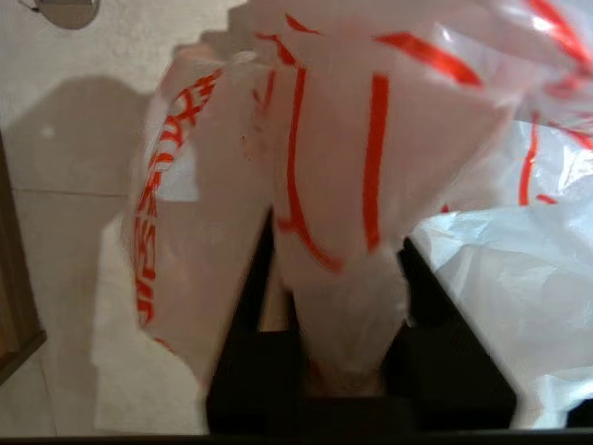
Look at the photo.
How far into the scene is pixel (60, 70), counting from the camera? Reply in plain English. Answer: Its depth is about 0.378 metres.
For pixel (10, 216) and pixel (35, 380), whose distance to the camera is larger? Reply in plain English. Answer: My answer is pixel (35, 380).
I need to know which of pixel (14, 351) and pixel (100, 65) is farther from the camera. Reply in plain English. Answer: Pixel (14, 351) is deeper.
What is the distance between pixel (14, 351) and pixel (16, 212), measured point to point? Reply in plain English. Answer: Estimated: 0.154 metres.
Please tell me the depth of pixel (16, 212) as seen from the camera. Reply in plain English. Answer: 0.431 metres.
